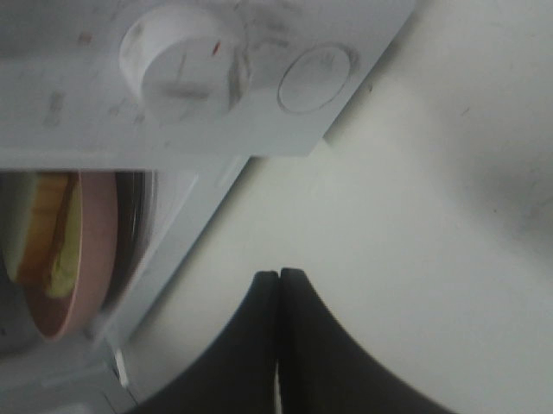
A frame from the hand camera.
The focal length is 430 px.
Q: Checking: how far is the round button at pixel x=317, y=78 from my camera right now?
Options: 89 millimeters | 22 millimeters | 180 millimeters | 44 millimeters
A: 180 millimeters
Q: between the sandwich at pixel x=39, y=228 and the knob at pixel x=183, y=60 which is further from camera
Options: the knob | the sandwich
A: the sandwich
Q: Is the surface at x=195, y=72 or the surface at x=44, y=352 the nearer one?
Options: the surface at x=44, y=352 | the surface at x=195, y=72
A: the surface at x=195, y=72
